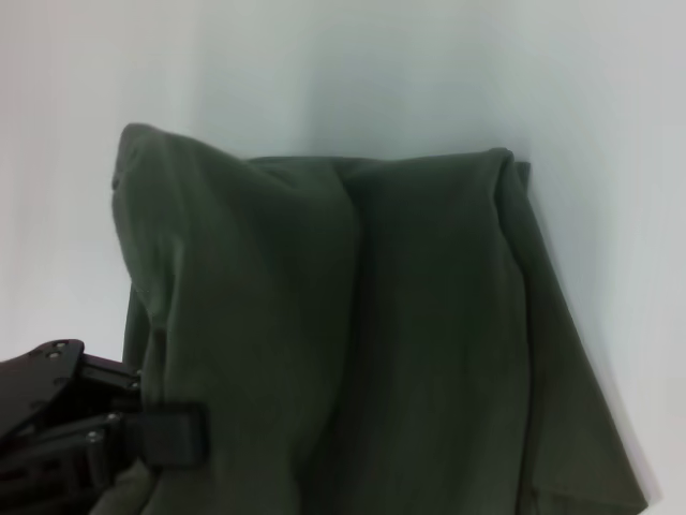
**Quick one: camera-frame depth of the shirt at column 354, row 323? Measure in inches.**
12.9

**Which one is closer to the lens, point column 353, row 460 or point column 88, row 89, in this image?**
point column 353, row 460

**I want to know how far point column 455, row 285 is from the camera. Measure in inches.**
12.0

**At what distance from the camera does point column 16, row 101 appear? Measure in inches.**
20.4

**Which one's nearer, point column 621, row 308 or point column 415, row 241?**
point column 621, row 308

